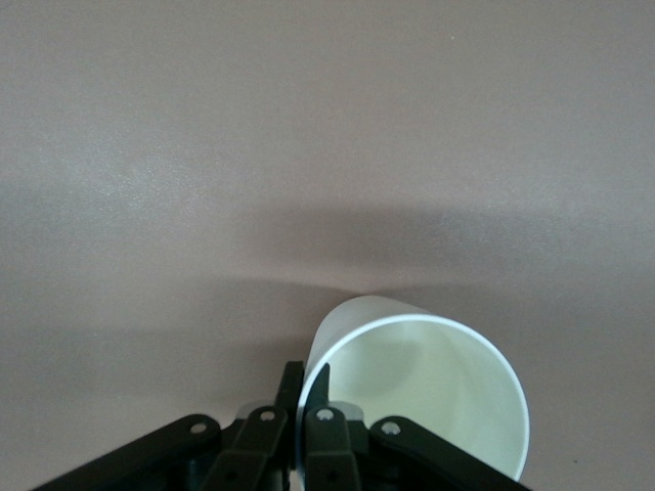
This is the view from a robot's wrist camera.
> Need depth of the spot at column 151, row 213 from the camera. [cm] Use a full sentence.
From where the picture was taken, the spot at column 151, row 213 is about 20.0 cm away.
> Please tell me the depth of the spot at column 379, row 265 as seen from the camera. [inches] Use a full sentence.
Along the camera's viewing axis, the spot at column 379, row 265 is 8.5 in out.
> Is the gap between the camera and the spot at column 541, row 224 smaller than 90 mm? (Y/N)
N
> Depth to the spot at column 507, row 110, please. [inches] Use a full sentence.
The distance between the lens and the spot at column 507, row 110 is 8.6 in.
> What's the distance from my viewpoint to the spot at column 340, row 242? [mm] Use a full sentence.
In camera coordinates, the spot at column 340, row 242 has a depth of 213 mm.
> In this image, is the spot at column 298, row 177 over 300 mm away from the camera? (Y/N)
N
